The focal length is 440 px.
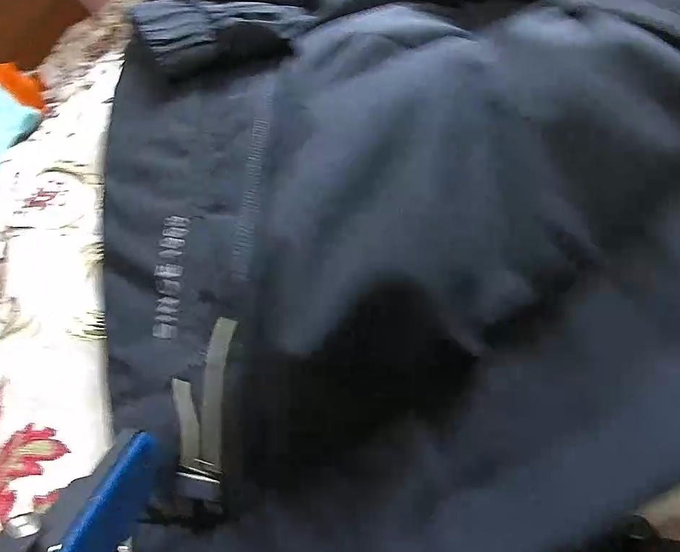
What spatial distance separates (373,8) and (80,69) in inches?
40.43

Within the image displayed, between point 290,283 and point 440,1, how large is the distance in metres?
0.20

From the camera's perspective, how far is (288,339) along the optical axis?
0.11 metres

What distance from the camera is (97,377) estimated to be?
0.17 m

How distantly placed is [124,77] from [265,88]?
0.11 m

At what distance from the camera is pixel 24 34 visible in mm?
896

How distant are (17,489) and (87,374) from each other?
6.4 centimetres

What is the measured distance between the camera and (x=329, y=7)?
0.715ft

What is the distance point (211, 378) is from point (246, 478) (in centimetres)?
3.3

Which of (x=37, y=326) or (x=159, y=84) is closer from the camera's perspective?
(x=37, y=326)

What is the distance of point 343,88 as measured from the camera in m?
0.14

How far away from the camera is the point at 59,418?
156mm

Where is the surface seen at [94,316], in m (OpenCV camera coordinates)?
(-0.116, 0.017, 0.186)

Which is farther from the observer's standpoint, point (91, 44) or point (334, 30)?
point (91, 44)

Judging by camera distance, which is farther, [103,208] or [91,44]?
[91,44]

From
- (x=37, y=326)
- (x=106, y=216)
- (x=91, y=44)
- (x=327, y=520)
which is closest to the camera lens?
(x=327, y=520)

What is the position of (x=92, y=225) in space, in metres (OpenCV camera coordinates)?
(-0.134, -0.030, 0.213)

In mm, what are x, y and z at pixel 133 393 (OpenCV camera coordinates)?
(-76, 42, 146)

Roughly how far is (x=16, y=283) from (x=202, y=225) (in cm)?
12.0

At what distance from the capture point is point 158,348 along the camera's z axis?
151 mm

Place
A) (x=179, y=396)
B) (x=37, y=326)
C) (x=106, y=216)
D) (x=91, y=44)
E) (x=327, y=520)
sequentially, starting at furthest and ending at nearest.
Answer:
1. (x=91, y=44)
2. (x=106, y=216)
3. (x=37, y=326)
4. (x=179, y=396)
5. (x=327, y=520)

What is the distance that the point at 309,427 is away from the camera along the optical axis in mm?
111

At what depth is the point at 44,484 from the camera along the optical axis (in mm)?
139
